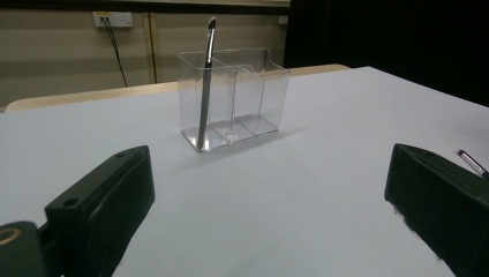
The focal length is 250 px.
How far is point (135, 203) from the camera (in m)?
0.08
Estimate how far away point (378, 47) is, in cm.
118.5
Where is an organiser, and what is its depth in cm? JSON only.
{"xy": [248, 82], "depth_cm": 28.0}
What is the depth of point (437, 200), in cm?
7.1
